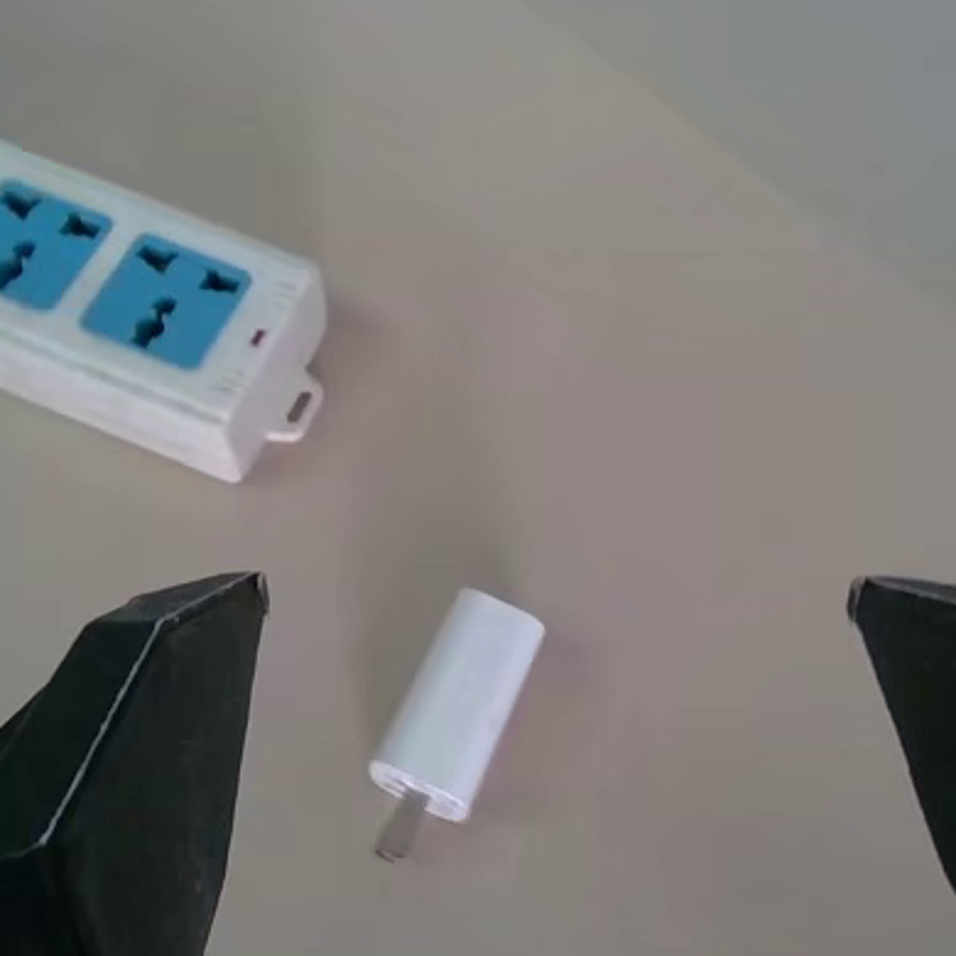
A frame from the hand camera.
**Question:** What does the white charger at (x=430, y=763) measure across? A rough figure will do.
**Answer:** ~2 cm

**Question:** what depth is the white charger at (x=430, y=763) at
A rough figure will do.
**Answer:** ~21 cm

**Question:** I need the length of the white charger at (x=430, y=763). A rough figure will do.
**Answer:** ~7 cm

